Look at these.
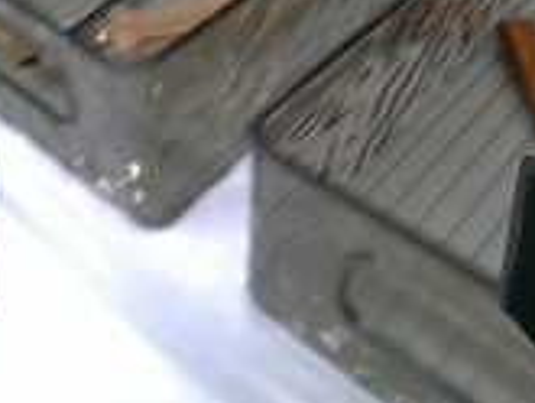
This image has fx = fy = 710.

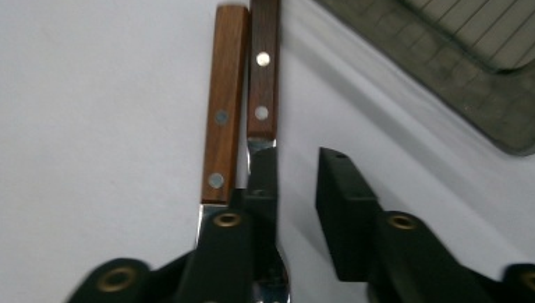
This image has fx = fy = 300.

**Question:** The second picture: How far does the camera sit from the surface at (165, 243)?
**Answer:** 12.4 centimetres.

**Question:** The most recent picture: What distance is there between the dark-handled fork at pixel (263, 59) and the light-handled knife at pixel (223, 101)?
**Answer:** 2.7 centimetres.

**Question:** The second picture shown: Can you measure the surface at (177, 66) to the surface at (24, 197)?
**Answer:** 8.9 centimetres.

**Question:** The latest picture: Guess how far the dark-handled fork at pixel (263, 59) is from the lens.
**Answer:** 13.8 centimetres.

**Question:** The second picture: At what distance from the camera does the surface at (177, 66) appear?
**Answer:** 14.8 centimetres.

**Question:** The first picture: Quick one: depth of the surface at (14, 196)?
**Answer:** 25.3 centimetres.

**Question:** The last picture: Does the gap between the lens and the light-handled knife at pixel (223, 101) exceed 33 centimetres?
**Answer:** No.

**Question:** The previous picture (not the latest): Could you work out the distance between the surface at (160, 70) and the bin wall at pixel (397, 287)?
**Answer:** 8.4 centimetres.

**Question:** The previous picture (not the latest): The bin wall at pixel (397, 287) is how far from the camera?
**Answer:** 17.1 centimetres.

